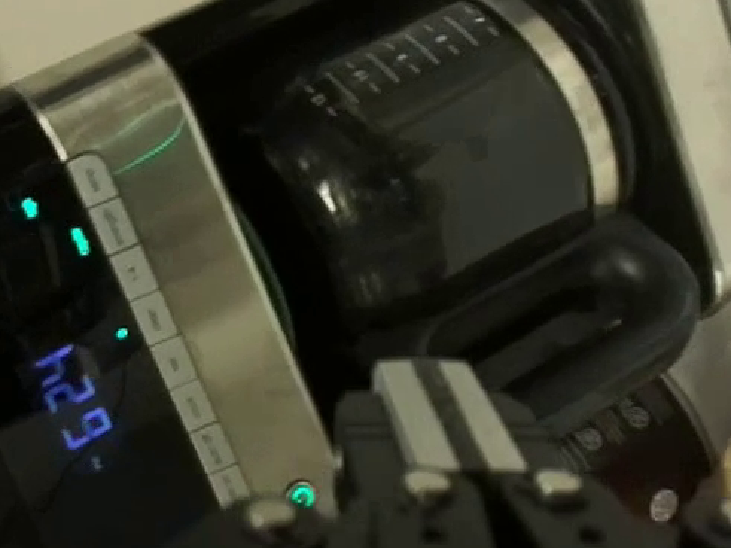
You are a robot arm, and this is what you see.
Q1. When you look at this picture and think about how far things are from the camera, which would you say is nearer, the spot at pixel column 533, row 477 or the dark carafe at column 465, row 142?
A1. The spot at pixel column 533, row 477

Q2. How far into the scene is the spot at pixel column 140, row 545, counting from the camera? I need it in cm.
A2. Approximately 36.3 cm

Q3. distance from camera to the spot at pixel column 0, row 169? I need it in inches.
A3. Approximately 13.0 in

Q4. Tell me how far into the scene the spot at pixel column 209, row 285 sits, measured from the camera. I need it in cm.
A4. Approximately 36.3 cm

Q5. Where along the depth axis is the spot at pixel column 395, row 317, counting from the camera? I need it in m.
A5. Approximately 0.416 m

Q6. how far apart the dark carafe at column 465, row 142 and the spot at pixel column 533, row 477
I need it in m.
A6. Approximately 0.288 m

